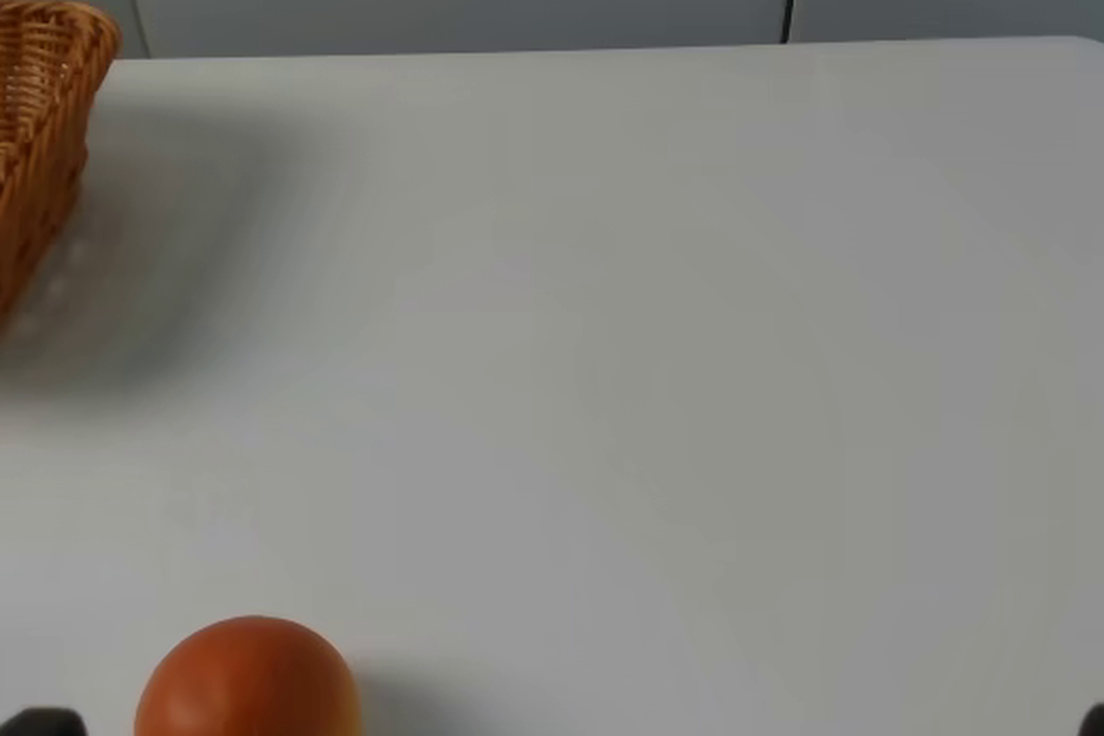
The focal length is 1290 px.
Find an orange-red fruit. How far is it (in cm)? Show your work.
Pixel: (249, 713)
Edge pixels: (135, 732), (360, 732)
Size in the image = 360 - 135 = 225 px
Actual size ≈ 6.2 cm
Depth = focal length * actual size / size in the image = 1290 * 6.2 / 225 = 35.5 cm
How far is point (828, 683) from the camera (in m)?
0.42
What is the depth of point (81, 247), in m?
0.57
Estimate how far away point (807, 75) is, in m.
0.65
